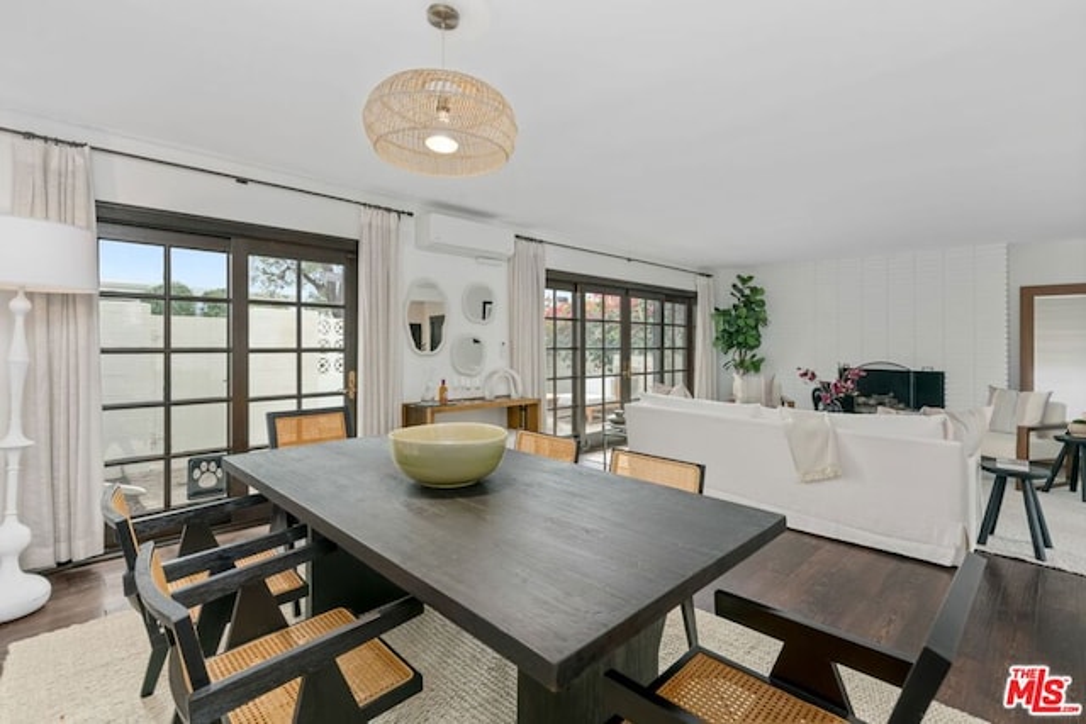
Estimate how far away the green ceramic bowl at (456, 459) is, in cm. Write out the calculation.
Endpoints: (389, 446), (507, 446)
True span ~ 36.4 cm
Span in pixels = 507 - 389 = 118 px
Focal length ~ 520 px
Depth = focal length * true span / span in pixels = 520 * 36.4 / 118 = 160.4 cm
